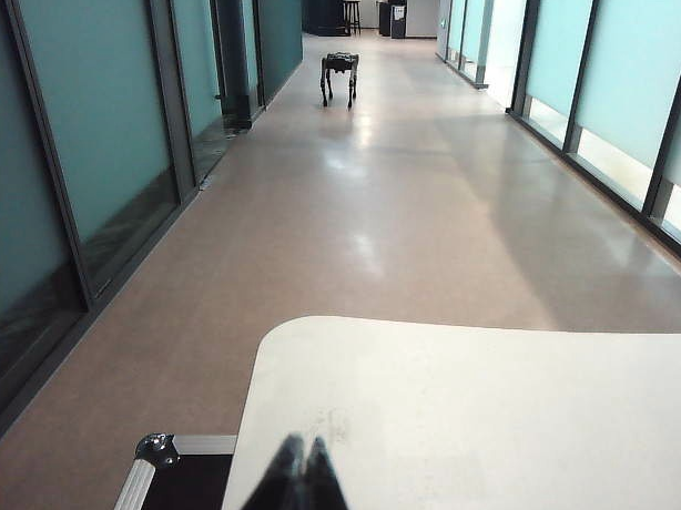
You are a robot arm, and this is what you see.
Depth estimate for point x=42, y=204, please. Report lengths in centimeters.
The distance between the lens and point x=42, y=204 is 137.8 centimeters.
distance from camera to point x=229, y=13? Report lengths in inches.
The distance between the lens and point x=229, y=13 is 119.2 inches.
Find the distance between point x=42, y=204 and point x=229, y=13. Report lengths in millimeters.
The direct distance between point x=42, y=204 and point x=229, y=13 works out to 2103 millimeters.
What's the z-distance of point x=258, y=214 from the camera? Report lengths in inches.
The estimated depth of point x=258, y=214 from the camera is 92.0 inches.
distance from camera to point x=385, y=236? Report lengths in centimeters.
From the lens, point x=385, y=236 is about 216.4 centimeters away.
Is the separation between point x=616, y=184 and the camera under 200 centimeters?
no
